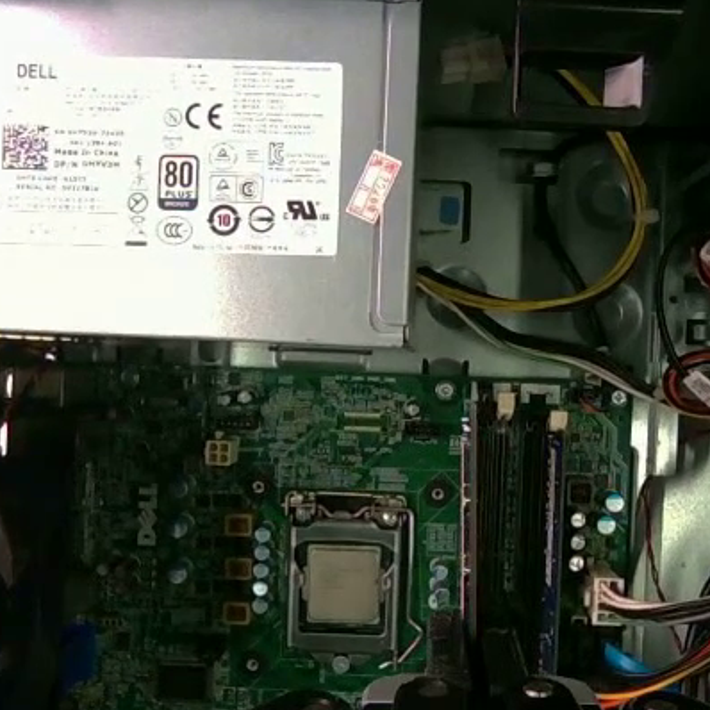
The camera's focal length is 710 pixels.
The CPU socket width?
Answer:
About 4.5 centimetres.
How far into the scene is the motherboard located at (280, 523), counting from the camera?
Answer:
About 29.4 centimetres.
